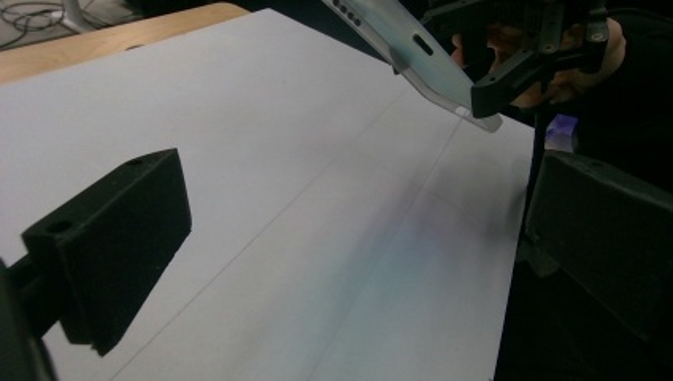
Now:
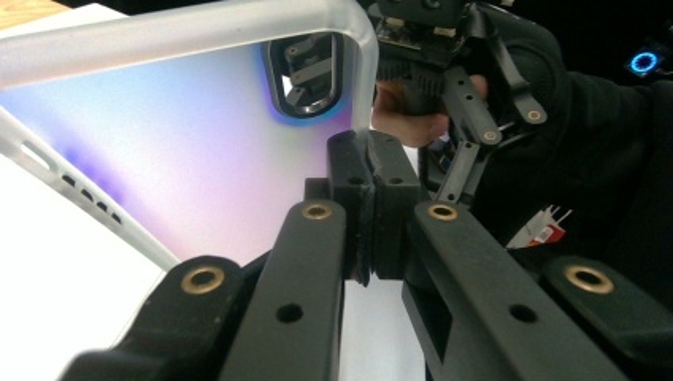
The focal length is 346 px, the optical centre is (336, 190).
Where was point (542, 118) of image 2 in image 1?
moved
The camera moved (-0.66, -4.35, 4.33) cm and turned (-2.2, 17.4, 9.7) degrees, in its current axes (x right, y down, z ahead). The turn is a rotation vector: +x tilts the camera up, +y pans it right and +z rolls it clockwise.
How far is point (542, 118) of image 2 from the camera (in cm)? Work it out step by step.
Same point in image 1: it moved, so can't triangulate
Estimated depth ≈ 16.0 cm
